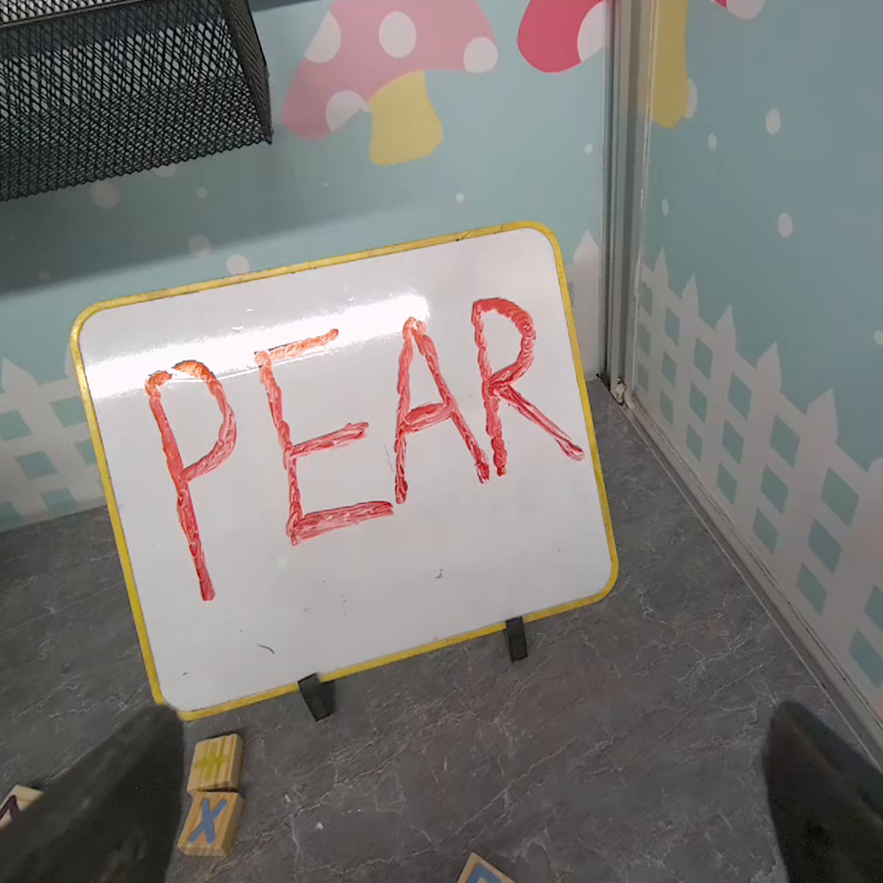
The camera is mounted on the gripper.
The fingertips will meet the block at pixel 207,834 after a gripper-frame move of 17.3 centimetres to the left, 30.8 centimetres down and 16.5 centimetres forward.
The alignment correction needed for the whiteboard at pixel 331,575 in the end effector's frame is 10.8 centimetres to the left and 20.8 centimetres down.
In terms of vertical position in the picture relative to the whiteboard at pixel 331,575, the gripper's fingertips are further down.
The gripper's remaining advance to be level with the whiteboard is 28.1 centimetres.
